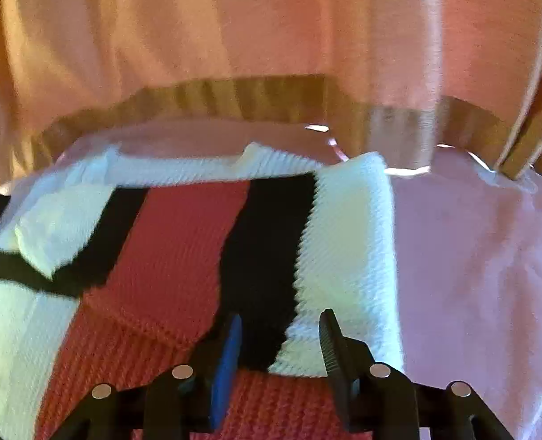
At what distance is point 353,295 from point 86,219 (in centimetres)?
24.0

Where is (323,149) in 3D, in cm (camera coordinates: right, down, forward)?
(5.8, -8.0, 29.7)

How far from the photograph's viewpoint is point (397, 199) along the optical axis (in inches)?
9.38

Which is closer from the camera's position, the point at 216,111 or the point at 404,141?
the point at 404,141

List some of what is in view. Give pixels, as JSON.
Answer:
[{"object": "pink sheet", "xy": [523, 286]}]

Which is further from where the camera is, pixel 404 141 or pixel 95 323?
pixel 404 141

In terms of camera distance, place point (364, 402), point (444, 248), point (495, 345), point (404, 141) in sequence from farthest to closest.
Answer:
point (404, 141) > point (444, 248) > point (495, 345) > point (364, 402)

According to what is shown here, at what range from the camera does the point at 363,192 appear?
19.2cm

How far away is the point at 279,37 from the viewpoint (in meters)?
0.24

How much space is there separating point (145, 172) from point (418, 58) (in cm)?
30.7

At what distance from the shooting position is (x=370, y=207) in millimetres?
181

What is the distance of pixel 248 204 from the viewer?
0.692 ft

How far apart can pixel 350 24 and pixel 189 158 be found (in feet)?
0.73

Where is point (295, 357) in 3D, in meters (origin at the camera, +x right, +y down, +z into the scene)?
(0.013, 0.075, 0.137)

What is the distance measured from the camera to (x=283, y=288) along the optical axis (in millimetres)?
162

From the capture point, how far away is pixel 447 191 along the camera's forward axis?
0.24 meters

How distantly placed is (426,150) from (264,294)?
0.734ft

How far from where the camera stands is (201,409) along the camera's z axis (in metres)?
0.06
